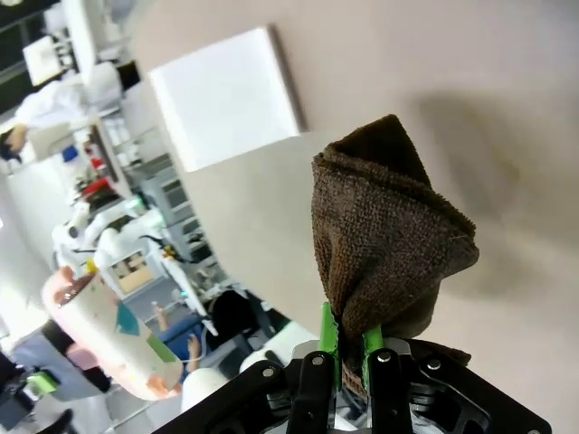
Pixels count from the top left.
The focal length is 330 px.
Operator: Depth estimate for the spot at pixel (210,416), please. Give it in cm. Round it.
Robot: 8
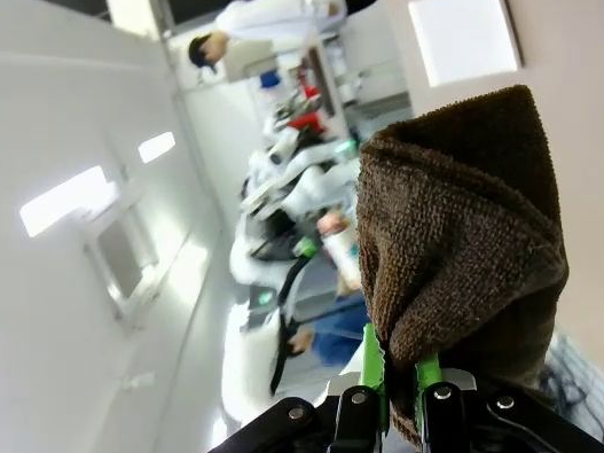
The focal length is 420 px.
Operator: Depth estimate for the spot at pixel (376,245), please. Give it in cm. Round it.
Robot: 13
